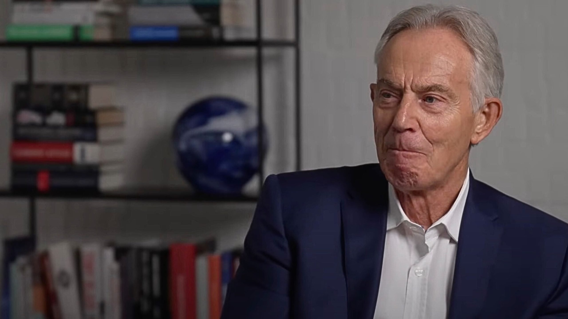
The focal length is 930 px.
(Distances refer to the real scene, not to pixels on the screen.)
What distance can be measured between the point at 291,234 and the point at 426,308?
0.28 metres

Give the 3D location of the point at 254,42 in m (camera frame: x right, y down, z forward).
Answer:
(-0.08, -0.32, 2.59)

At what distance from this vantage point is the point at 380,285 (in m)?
1.71

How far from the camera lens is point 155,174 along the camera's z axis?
9.82 ft

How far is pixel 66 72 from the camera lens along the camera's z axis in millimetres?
3045

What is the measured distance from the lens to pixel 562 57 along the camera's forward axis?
2633 mm

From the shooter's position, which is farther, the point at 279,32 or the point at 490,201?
the point at 279,32

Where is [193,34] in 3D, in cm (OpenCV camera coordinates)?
(-26, -36, 264)

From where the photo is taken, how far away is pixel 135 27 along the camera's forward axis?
2680 millimetres

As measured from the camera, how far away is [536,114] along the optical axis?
2.66 metres

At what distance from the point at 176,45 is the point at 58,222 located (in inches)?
32.7

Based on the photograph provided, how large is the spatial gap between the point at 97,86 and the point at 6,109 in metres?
0.51

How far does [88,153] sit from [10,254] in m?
0.42

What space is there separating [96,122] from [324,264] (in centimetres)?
128

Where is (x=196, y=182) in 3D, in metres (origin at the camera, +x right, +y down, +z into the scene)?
(-0.25, 0.07, 2.69)

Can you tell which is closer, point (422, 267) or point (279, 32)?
point (422, 267)

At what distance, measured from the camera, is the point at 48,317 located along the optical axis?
2871 mm

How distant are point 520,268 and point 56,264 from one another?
5.32ft

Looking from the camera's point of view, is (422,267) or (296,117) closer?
(422,267)

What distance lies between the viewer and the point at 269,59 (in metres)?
2.83

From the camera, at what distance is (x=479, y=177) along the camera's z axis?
273cm
